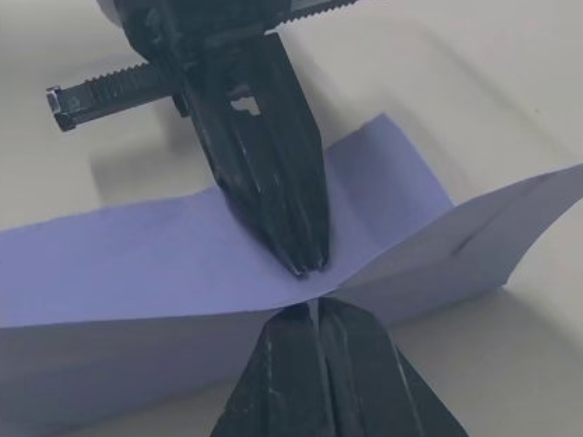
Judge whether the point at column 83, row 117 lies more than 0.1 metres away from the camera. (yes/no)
Yes.
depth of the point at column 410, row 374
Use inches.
Approximately 2.9 inches.
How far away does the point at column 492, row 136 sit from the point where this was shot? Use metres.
Estimated at 0.238 metres.
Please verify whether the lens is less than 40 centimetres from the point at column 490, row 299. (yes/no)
Yes.
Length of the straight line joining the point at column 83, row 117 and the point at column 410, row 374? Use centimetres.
Somewhere around 15.5 centimetres.
